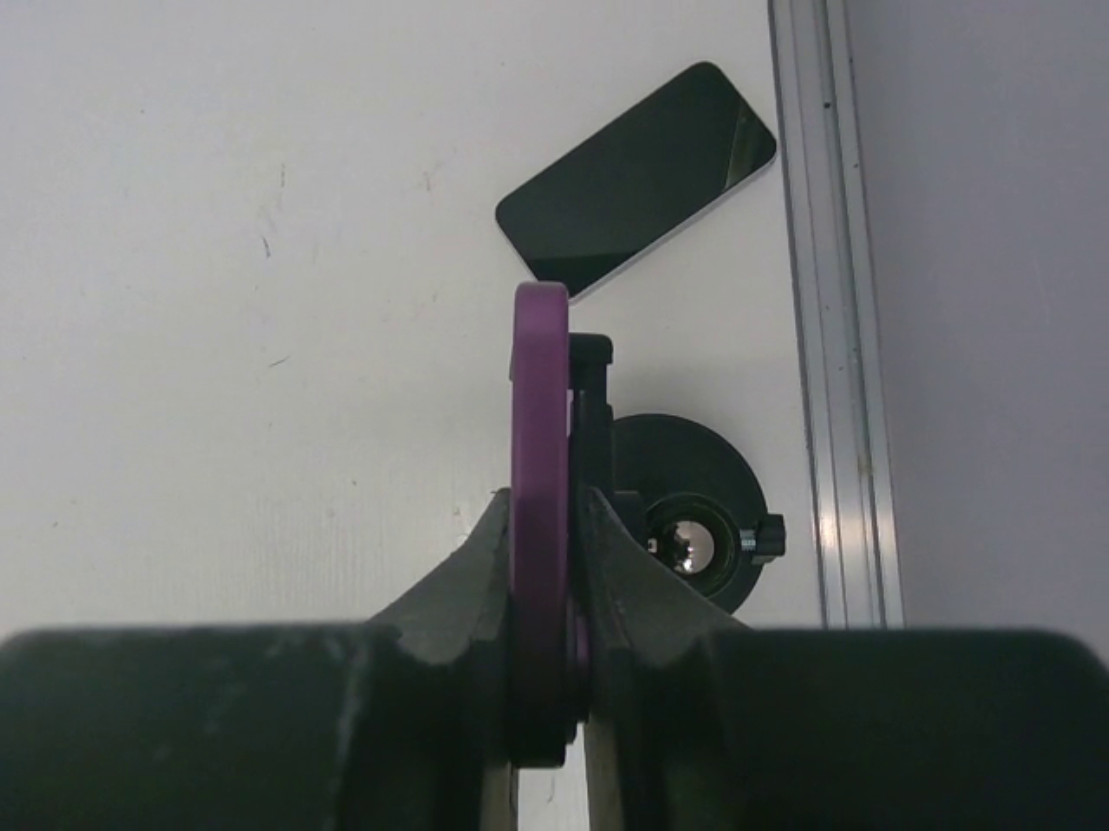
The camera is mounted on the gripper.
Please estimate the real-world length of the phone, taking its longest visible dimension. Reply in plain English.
The physical length of the phone comes to roughly 5.7 inches.
